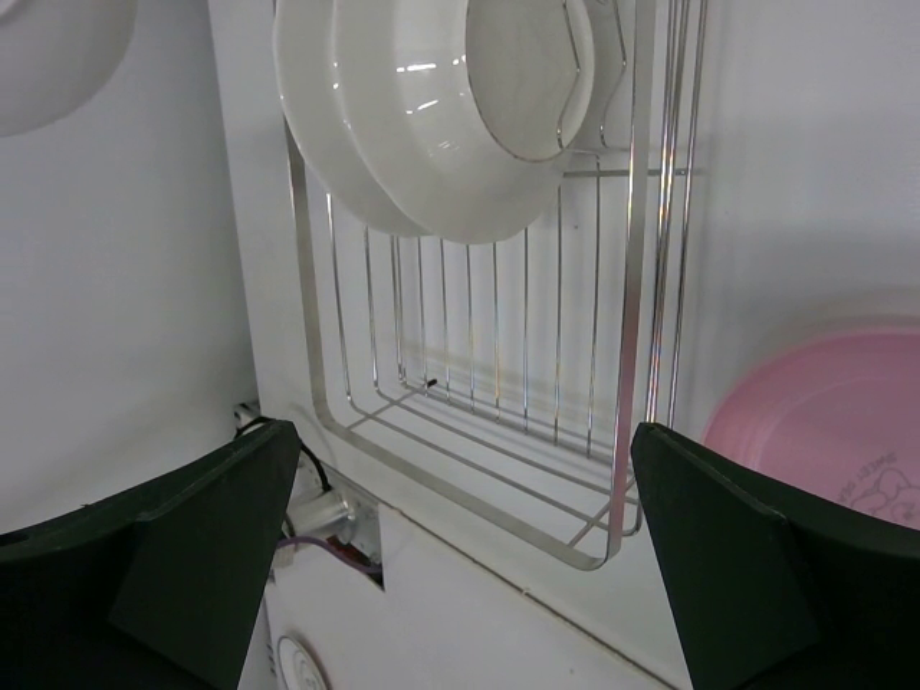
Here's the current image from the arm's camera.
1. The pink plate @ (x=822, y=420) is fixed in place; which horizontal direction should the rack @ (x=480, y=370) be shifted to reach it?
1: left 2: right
2
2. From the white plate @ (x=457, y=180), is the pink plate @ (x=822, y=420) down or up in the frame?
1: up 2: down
2
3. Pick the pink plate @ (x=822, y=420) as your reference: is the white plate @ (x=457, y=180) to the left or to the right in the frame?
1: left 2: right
1
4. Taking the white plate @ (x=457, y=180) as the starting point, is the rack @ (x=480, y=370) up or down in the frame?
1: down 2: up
1
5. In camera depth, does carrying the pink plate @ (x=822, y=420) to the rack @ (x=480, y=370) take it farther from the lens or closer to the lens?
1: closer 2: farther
2
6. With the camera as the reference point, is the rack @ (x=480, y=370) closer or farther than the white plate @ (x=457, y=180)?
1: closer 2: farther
2
